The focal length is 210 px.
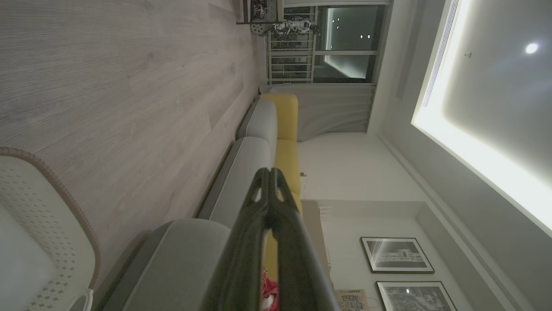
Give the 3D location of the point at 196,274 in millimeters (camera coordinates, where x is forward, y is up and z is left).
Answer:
(567, -346, 214)

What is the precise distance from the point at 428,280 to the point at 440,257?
1.295 feet

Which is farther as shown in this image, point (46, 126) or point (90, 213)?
point (90, 213)

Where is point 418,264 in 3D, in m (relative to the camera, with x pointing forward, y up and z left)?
(2.129, -1.221, -1.509)

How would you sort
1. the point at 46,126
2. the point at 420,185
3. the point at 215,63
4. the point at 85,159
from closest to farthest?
the point at 46,126 < the point at 85,159 < the point at 215,63 < the point at 420,185

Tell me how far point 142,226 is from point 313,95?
3.578 m

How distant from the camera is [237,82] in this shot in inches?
85.36

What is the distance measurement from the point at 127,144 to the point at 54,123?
0.231 metres

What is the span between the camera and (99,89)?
0.556 m

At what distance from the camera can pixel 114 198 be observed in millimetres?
616

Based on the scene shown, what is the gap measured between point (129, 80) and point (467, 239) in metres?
3.078

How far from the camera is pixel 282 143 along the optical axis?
314.5cm

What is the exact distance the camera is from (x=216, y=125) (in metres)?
1.544

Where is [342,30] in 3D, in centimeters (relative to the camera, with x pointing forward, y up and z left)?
(378.0, 213.0, -124.1)

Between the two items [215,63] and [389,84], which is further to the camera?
[389,84]

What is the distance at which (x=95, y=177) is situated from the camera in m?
0.549

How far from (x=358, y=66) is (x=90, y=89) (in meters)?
4.325

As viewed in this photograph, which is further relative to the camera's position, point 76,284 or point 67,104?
point 67,104

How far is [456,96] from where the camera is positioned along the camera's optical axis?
8.929 feet

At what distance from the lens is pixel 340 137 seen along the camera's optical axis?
163.09 inches

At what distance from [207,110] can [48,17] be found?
95.2 centimetres

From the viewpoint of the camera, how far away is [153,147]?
2.641ft

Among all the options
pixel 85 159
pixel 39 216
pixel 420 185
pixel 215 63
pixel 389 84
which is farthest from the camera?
pixel 389 84
